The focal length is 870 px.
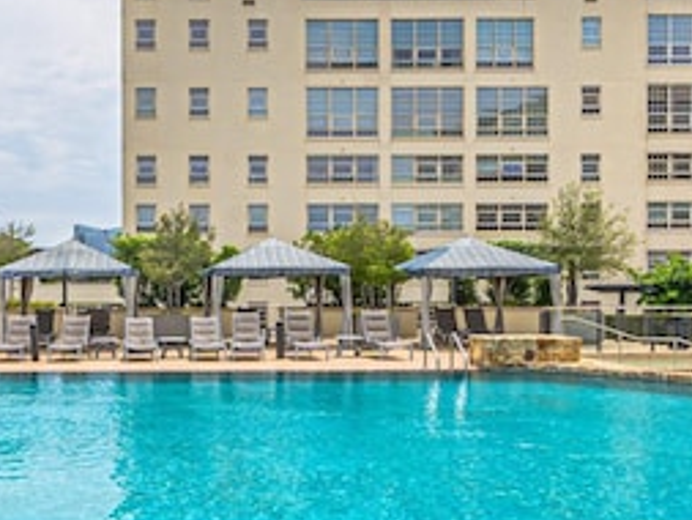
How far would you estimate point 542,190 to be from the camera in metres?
35.8

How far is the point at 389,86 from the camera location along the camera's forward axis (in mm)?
35338

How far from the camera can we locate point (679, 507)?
7264mm

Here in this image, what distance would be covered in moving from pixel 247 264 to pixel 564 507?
13.4 metres

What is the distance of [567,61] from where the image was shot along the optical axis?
3630cm

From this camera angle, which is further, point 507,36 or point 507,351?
point 507,36

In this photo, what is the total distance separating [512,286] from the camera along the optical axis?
107 feet

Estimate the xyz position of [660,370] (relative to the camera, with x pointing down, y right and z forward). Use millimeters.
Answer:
(1952, 5260, 16022)

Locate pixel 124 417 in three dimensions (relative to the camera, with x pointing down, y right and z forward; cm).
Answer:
(198, -279, 1051)

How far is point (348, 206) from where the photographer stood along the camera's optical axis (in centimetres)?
3442

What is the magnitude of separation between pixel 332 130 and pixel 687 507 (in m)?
28.6

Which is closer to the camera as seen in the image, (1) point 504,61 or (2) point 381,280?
(2) point 381,280

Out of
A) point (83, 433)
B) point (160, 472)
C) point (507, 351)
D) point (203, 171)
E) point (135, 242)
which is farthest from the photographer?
point (203, 171)

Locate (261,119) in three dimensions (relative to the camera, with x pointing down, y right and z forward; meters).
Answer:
(-5.44, -3.43, 34.11)

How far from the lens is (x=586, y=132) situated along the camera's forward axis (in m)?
36.2

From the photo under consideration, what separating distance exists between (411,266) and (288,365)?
6249 millimetres

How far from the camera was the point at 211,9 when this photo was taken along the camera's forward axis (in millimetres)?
33965

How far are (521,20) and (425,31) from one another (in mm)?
3677

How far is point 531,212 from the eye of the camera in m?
35.8

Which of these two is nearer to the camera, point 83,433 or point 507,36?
point 83,433

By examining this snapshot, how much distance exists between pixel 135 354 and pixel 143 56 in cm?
1988

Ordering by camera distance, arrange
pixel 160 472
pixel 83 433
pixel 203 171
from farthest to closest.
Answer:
pixel 203 171
pixel 83 433
pixel 160 472

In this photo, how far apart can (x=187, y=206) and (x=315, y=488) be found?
2688 cm
